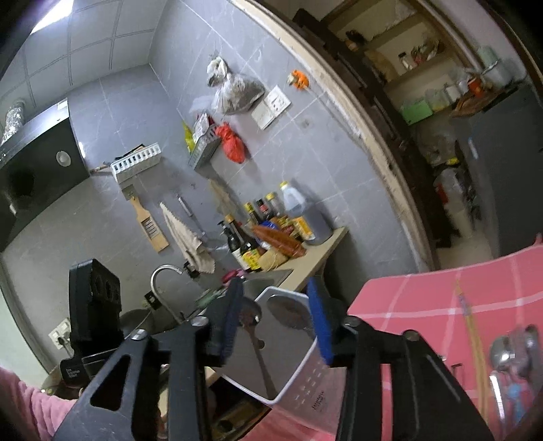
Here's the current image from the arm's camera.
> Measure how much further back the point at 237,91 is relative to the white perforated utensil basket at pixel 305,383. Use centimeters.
The gap is 45.9 cm.
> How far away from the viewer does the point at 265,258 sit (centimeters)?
Somewhere near 78.5 cm.
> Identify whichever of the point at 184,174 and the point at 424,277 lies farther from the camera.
The point at 184,174.
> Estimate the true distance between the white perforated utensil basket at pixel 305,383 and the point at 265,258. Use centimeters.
About 65.4 cm.
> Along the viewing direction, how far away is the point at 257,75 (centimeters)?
59.8 cm or so.
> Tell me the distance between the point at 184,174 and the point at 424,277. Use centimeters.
Close to 105.7 cm.
